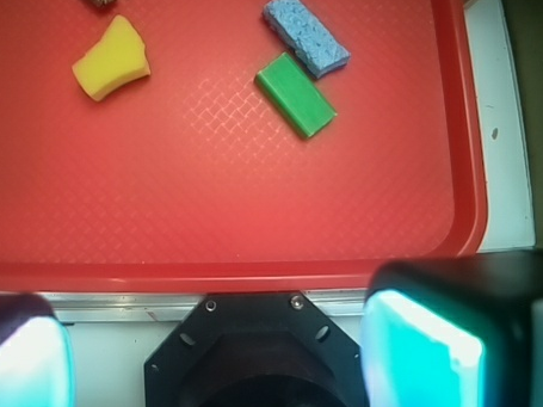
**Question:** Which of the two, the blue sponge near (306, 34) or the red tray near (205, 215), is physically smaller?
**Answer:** The blue sponge

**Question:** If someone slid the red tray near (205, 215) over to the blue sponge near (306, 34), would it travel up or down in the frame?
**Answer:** Up

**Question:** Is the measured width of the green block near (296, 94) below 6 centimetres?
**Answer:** Yes

